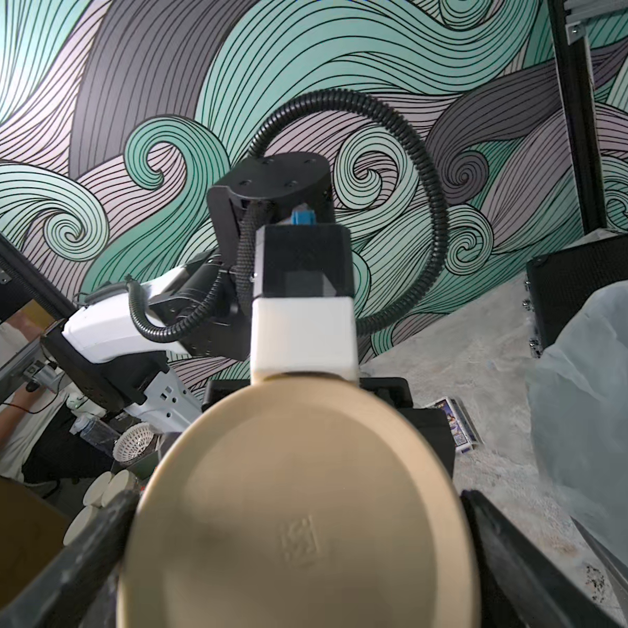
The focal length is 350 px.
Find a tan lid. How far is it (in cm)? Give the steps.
Location: (300, 519)
Edges: (141, 502), (459, 502)
Apparent span = 459 - 141 = 318 px
Real span: about 7.0 cm
Depth = focal length * real span / apparent span = 350 * 7.0 / 318 = 7.7 cm
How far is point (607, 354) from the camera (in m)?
0.25
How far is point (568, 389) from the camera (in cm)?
24.1
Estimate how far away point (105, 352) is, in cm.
39.5
